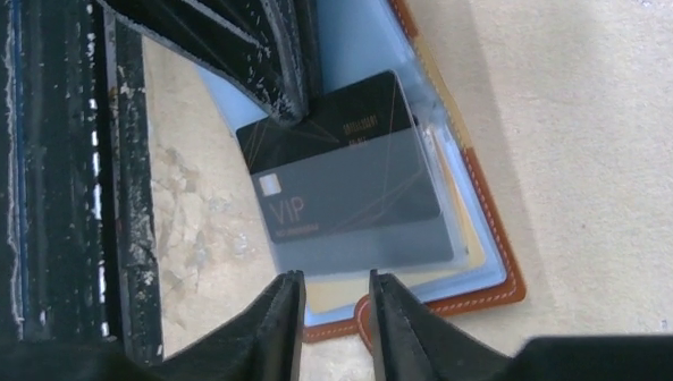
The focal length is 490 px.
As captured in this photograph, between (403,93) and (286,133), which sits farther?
(286,133)

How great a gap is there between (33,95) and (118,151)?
0.074m

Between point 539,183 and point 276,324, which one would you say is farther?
point 539,183

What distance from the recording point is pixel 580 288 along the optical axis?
0.597 ft

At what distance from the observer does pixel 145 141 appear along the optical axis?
270 millimetres

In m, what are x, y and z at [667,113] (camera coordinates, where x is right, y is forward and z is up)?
(0.119, 0.173, 0.028)

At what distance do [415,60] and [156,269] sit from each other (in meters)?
0.176

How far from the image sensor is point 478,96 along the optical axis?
20.0cm

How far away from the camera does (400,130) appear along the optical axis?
0.562ft

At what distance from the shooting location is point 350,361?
0.217 meters

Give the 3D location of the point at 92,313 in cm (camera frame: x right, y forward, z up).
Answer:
(-13.4, 27.3, -6.8)

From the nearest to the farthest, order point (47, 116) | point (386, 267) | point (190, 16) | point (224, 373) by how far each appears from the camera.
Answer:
1. point (224, 373)
2. point (190, 16)
3. point (386, 267)
4. point (47, 116)

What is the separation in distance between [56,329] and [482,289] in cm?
24.0

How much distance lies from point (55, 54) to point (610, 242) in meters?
0.310

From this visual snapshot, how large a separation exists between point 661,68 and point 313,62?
0.126 m

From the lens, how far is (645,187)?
175 millimetres

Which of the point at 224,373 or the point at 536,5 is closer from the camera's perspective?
the point at 224,373

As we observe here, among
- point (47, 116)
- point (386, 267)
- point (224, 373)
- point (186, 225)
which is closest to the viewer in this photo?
point (224, 373)

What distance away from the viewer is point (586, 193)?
0.183 m

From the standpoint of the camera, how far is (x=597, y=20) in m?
0.183

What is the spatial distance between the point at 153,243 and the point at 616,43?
0.769 ft

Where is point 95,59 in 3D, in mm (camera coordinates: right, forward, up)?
(-140, 284, 76)

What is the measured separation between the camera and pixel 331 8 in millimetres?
181
